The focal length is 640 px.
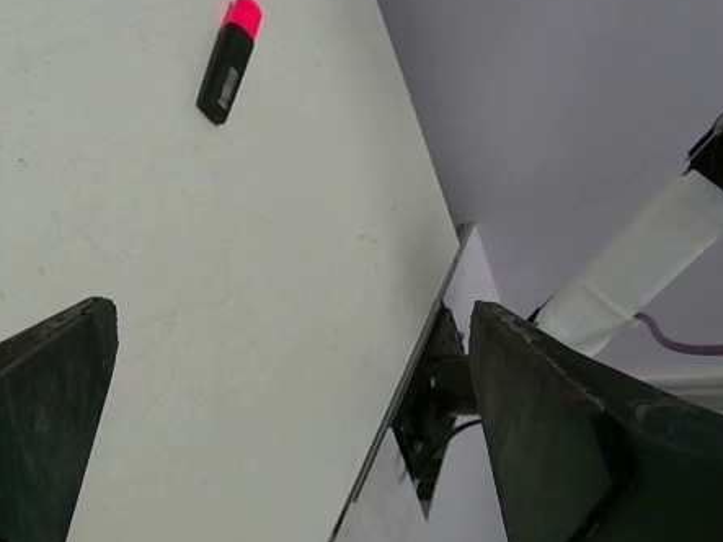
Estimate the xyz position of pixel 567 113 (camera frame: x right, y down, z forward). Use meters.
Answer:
(0.245, -0.189, 0.779)

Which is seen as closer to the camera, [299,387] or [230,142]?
[230,142]

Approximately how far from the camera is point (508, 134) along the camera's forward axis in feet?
2.676

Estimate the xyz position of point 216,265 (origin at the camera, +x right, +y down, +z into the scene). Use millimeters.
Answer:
(-94, -4, 410)

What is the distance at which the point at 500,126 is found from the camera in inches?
32.00

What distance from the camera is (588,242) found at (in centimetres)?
86.6

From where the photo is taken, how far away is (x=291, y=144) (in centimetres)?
51.0

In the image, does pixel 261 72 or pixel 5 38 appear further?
pixel 261 72

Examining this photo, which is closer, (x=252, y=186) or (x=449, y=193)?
(x=252, y=186)

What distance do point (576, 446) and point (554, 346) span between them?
0.025 m

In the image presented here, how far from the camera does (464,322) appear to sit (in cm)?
80.8

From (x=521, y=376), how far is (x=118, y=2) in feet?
1.133

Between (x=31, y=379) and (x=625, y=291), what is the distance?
526 millimetres

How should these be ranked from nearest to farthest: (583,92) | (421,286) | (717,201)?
(717,201) → (421,286) → (583,92)

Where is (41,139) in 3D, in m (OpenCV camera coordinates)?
(-0.158, -0.065, 0.302)

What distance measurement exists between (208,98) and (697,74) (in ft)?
1.854

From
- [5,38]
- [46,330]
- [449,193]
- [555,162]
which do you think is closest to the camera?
[46,330]

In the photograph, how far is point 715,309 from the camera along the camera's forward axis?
84.2 centimetres

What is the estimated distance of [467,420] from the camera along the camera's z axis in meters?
0.775

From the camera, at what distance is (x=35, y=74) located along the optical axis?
0.993ft

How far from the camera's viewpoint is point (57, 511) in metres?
0.115

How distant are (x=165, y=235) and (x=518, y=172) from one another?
577 mm

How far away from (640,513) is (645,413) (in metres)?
0.014
